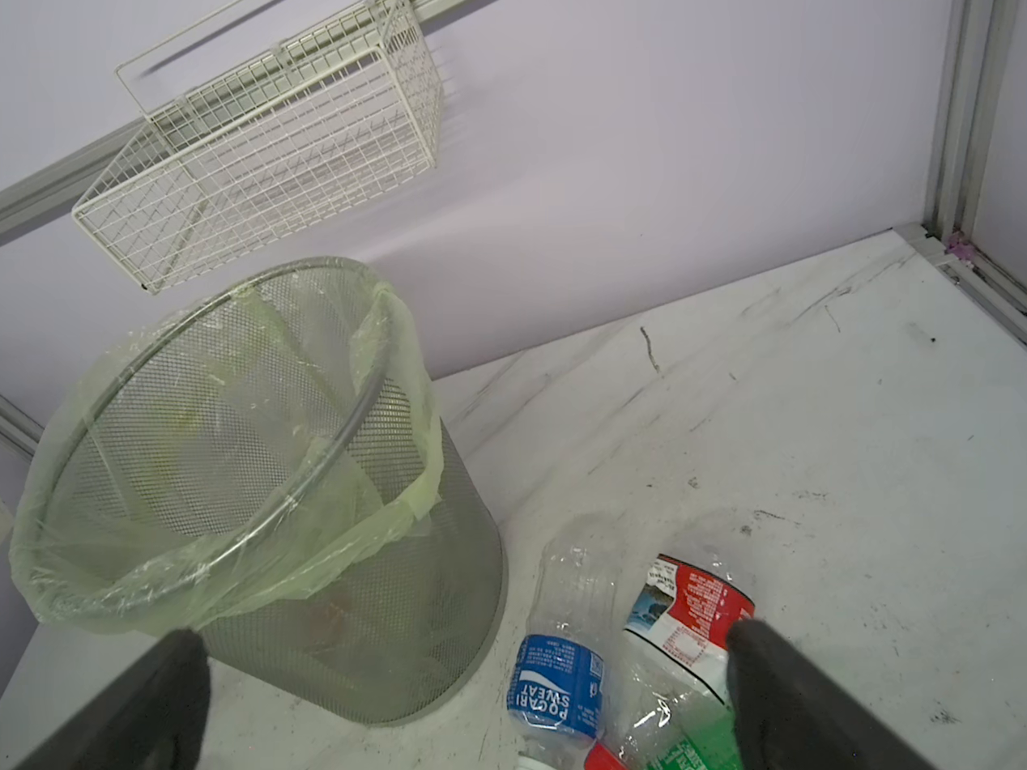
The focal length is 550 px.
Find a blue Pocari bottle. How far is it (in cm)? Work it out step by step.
Location: (558, 673)
Edges: (517, 657), (604, 668)
Size in pixels = √((604 - 517)² + (668 - 657)²) = 88 px
Actual size ≈ 6.1 cm
Depth = focal length · actual size / size in pixels = 550 · 6.1 / 88 = 38.1 cm
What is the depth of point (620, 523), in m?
0.490
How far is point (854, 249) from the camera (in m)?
0.588
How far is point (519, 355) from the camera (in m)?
0.691
